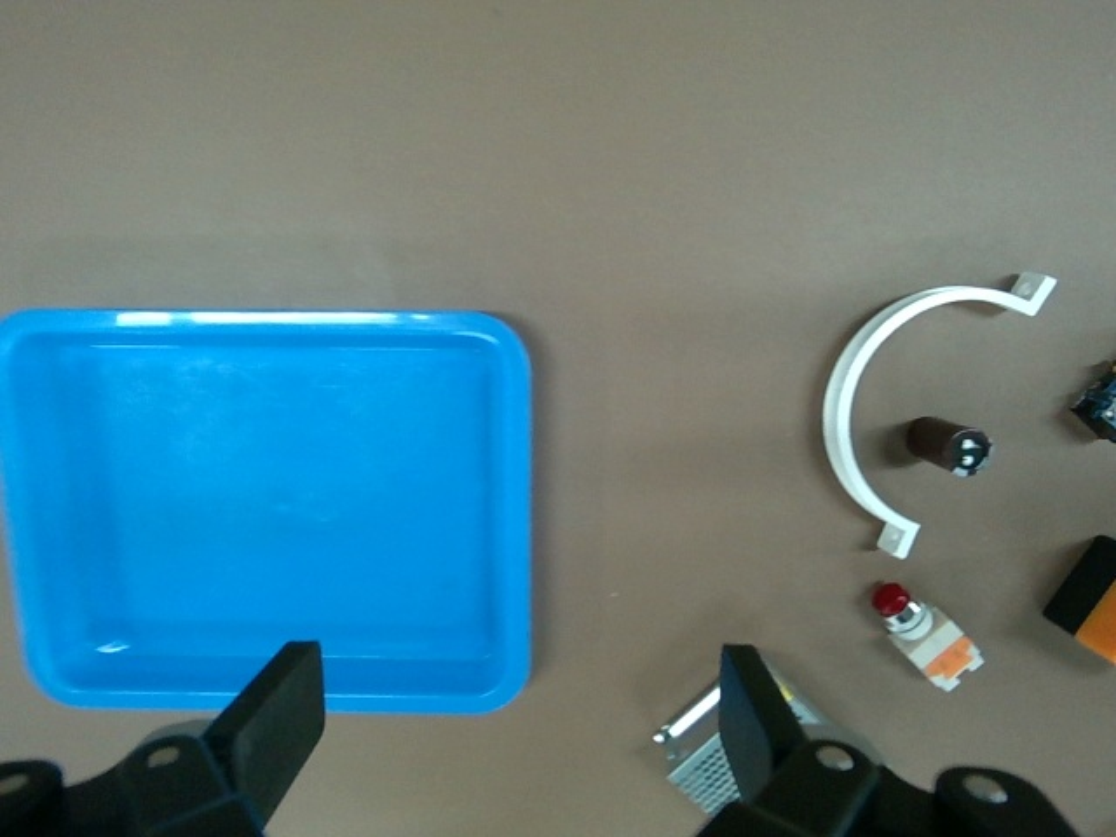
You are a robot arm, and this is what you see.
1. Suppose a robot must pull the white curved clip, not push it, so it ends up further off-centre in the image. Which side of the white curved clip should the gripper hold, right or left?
right
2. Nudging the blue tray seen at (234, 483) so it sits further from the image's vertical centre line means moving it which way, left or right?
left
